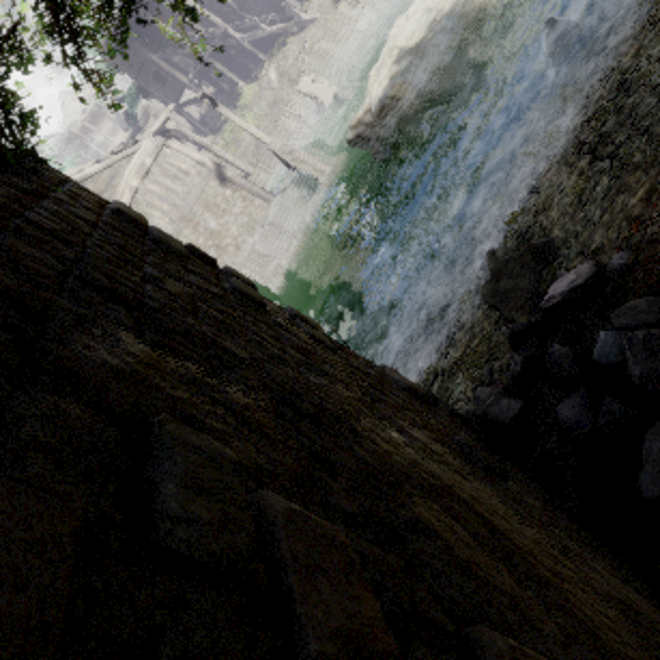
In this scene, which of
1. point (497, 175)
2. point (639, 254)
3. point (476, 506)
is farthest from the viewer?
point (497, 175)

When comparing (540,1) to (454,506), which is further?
(540,1)

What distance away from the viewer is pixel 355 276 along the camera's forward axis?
797 inches

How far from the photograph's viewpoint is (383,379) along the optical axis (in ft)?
22.9

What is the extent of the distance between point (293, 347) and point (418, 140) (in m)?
16.9

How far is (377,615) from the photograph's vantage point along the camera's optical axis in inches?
79.1

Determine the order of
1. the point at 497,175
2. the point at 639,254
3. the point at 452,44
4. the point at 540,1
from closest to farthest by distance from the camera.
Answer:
1. the point at 639,254
2. the point at 497,175
3. the point at 540,1
4. the point at 452,44

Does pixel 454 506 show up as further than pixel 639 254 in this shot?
No

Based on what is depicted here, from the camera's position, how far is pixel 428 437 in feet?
18.2

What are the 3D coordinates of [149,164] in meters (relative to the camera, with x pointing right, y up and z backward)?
(-7.71, 7.09, -28.10)

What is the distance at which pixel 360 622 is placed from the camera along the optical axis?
6.27 ft

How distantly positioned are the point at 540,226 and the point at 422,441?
7225mm

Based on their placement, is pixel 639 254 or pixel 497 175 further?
pixel 497 175

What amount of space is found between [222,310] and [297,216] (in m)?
23.3

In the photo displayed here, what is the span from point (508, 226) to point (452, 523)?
9.69m

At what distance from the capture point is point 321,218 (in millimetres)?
25573

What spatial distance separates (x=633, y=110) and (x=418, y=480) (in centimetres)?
843

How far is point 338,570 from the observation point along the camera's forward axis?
2.10m

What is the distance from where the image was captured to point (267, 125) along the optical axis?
36432mm

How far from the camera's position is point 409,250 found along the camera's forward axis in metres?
17.6

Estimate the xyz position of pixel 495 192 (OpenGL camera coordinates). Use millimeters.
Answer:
(3271, 2831, -14326)

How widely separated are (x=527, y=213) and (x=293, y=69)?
91.4ft

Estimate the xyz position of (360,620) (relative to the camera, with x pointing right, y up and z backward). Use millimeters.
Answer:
(67, -762, -1920)
